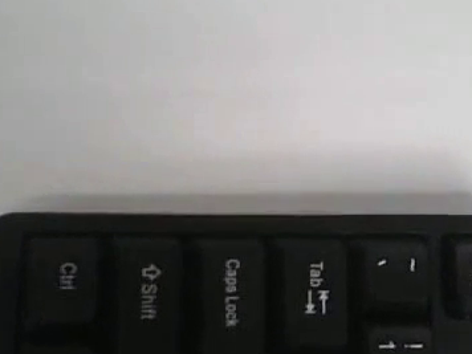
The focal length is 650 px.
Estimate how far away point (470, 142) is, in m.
0.177
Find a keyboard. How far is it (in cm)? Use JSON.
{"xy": [411, 328], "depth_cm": 14.9}
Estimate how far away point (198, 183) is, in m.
0.172
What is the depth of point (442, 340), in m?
0.149
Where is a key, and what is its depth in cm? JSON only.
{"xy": [149, 263], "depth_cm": 14.9}
